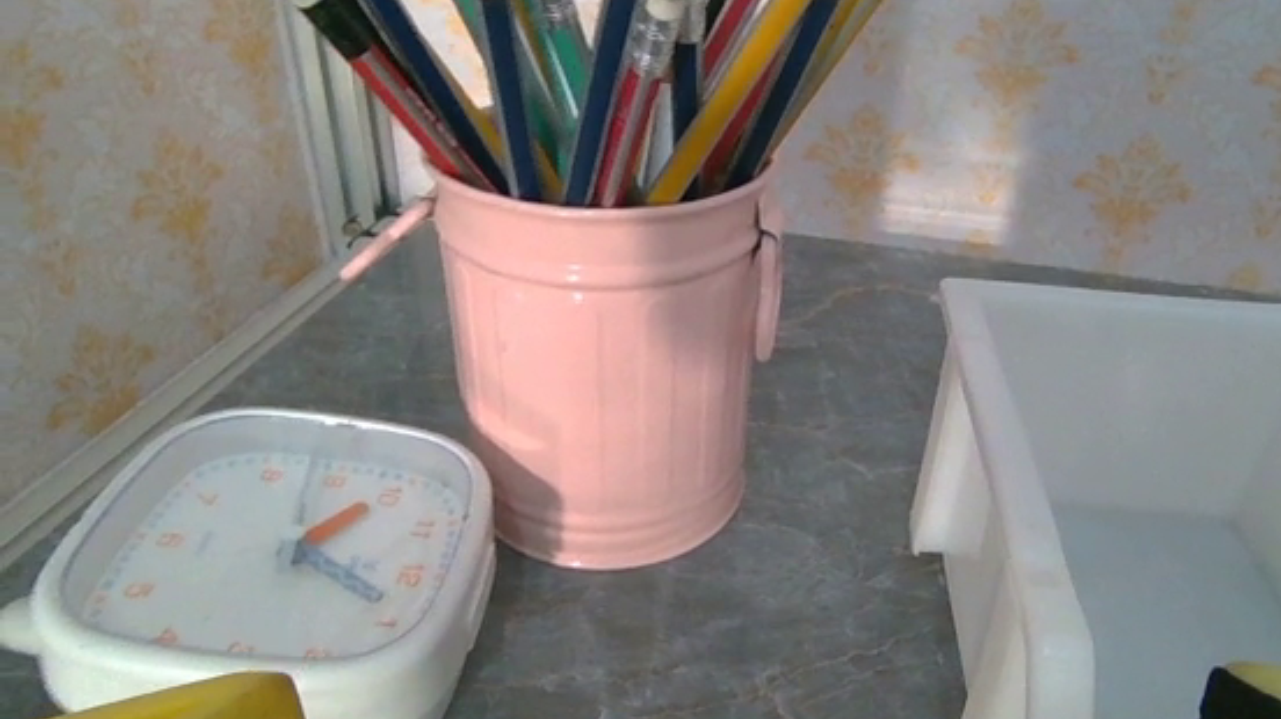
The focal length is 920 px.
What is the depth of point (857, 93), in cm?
46.9
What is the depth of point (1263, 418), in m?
0.276
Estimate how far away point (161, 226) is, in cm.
39.6
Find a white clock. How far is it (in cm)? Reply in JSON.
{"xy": [244, 562], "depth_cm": 21.7}
